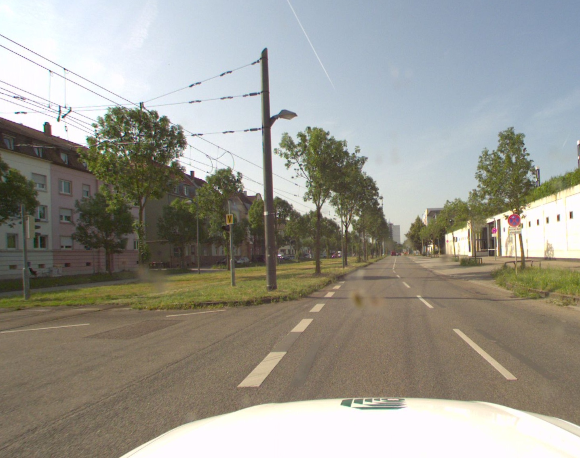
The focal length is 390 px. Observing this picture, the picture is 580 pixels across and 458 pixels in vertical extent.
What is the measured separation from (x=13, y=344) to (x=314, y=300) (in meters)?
7.63

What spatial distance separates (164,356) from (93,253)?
5066 centimetres

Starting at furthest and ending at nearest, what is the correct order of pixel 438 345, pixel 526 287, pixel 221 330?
pixel 526 287
pixel 221 330
pixel 438 345

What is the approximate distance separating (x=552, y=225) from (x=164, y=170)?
31087 mm

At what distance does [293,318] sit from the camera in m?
9.55

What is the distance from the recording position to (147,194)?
2724cm

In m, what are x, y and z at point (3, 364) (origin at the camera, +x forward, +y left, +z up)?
(6.60, 4.04, -1.98)

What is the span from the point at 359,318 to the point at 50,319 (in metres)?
7.63

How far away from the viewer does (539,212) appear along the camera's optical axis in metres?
33.1

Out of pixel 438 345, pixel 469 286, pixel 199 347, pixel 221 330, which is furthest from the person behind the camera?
pixel 469 286

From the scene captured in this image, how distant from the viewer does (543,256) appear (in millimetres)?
32247

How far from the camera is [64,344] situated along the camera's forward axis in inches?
308

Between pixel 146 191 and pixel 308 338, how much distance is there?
2167cm

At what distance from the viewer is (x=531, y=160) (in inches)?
770

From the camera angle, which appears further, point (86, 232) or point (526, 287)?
point (86, 232)

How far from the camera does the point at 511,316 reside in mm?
8386

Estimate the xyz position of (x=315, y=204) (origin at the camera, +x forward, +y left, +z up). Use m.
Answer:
(23.86, -1.77, 1.42)

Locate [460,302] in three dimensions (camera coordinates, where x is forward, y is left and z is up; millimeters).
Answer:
(11126, -5262, -2221)

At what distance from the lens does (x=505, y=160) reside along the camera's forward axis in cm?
1986

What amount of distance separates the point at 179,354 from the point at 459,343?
4622 millimetres

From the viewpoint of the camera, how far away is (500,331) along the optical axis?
6829 millimetres

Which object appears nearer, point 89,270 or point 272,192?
point 272,192

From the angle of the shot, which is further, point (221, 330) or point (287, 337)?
point (221, 330)
